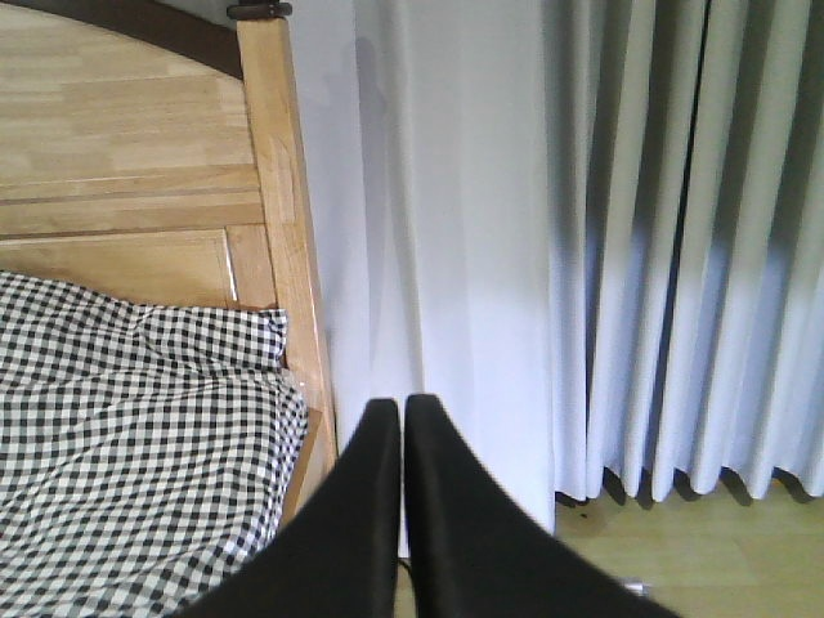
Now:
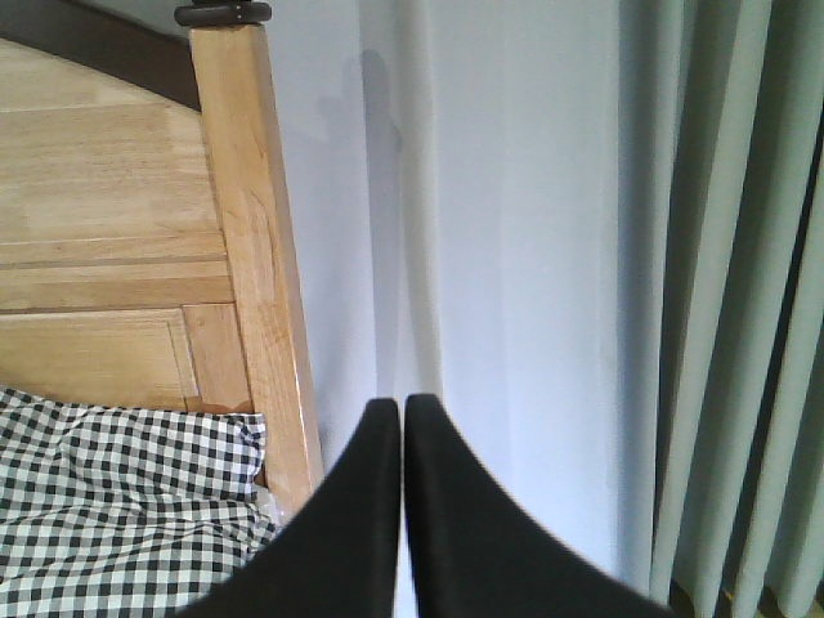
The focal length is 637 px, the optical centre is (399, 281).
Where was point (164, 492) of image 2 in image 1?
[214, 362]
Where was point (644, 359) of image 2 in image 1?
[573, 277]
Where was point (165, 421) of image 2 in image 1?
[212, 314]
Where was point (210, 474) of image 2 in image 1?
[247, 351]
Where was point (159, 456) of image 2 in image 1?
[209, 338]
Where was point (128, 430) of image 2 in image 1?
[185, 320]
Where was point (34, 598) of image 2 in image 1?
[133, 414]
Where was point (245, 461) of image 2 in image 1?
[272, 343]
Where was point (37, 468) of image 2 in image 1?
[123, 341]
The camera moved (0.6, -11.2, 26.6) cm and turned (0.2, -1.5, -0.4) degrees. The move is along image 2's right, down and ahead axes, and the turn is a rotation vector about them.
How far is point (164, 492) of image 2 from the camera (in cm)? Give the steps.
In image 1: (214, 362)
Lens distortion: small
With the camera's turn undone = (214, 362) rotated by (-0.2, 1.5, 0.4) degrees = (231, 362)
Shift in y = 362 - 492 = -130 px
Pixels from centre = 362 - 281 = 81 px
Depth = (focal length × move down - pixels from centre × move ahead) / shift = (637 × (-11.2) - 81 × 26.6) / (-130) = (-7134.4 - 2154.6) / (-130) = -9289 / (-130) = 71.5 cm
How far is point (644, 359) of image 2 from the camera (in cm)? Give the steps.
In image 1: (573, 277)
Lens distortion: small
With the camera's turn undone = (573, 277) rotated by (-0.2, 1.5, 0.4) degrees = (591, 280)
Shift in y = 280 - 359 = -79 px
Pixels from centre = 280 - 281 = -1 px
Depth = (focal length × move down - pixels from centre × move ahead) / shift = (637 × (-11.2) - (-1) × 26.6) / (-79) = (-7134.4 - (-26.6)) / (-79) = -7107.8 / (-79) = 90.0 cm
